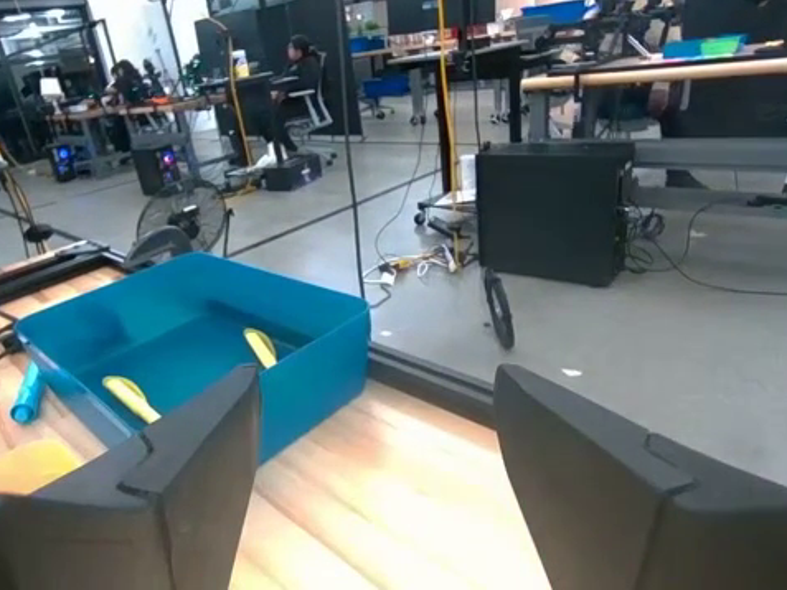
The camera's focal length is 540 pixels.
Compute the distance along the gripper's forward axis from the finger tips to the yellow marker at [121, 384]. 28.4 centimeters.
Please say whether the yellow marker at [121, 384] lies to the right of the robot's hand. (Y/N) N.
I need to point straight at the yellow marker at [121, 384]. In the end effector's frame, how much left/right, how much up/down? 18.0 centimeters left and 16.2 centimeters down.
